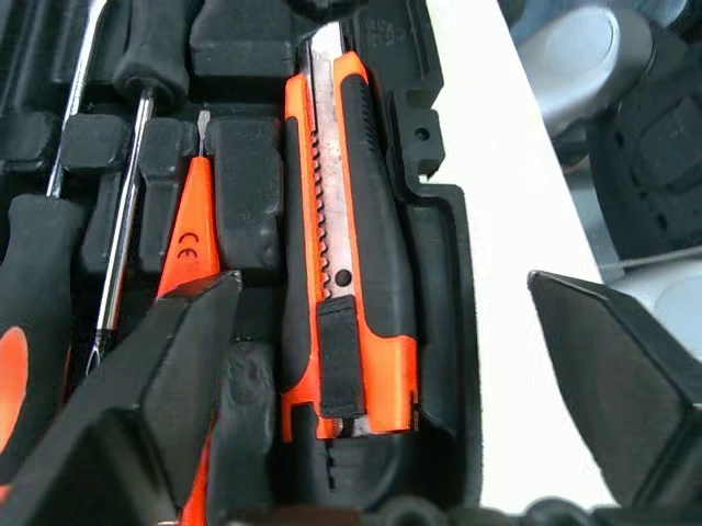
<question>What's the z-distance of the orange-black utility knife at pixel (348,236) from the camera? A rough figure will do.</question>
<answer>12 centimeters</answer>
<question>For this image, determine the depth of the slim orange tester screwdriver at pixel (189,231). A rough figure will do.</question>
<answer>12 centimeters</answer>
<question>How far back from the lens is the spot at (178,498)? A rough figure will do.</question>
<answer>7 centimeters</answer>
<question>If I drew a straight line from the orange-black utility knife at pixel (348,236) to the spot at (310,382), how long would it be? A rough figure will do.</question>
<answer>4 centimeters</answer>
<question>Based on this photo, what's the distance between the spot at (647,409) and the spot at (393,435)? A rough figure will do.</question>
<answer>5 centimeters</answer>
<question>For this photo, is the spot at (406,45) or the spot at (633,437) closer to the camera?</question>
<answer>The spot at (633,437)</answer>
